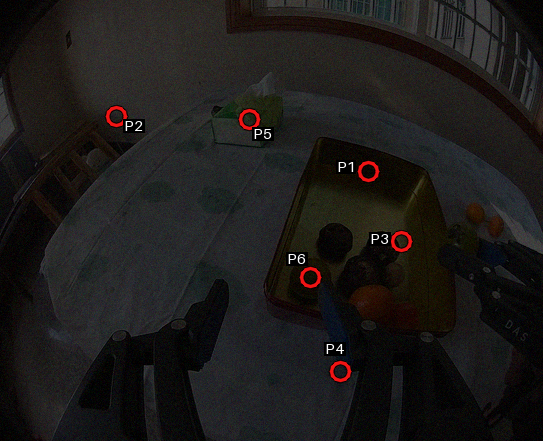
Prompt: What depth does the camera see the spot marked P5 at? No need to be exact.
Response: About 299 millimeters

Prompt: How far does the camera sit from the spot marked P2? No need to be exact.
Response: About 1146 millimeters

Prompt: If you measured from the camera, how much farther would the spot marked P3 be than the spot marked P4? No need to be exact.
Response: About 79 millimeters

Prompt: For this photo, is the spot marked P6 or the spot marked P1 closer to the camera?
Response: The spot marked P6

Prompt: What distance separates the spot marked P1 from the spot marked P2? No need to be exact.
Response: About 1841 millimeters

